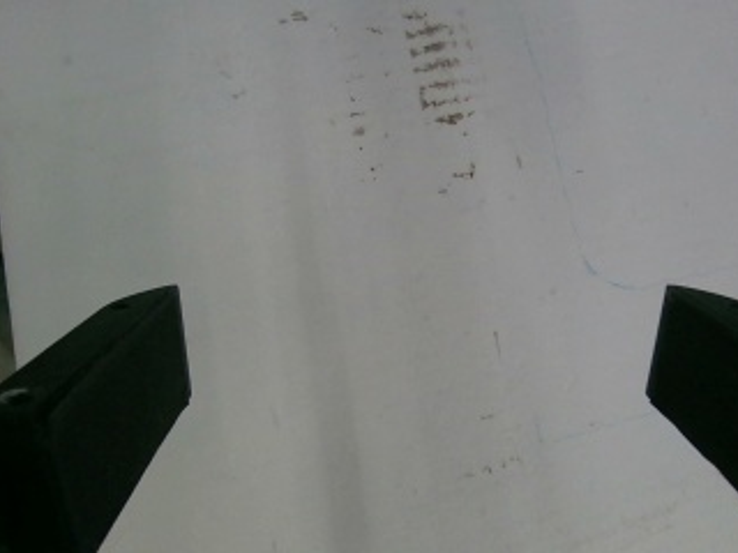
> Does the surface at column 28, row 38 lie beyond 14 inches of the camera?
no
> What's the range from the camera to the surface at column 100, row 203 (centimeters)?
25.1 centimeters
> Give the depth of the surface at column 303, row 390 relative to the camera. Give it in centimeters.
25.6 centimeters
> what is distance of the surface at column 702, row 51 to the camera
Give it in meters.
0.327 meters
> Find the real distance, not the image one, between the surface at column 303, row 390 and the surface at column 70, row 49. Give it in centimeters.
21.4 centimeters
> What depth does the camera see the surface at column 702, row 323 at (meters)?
0.083 meters
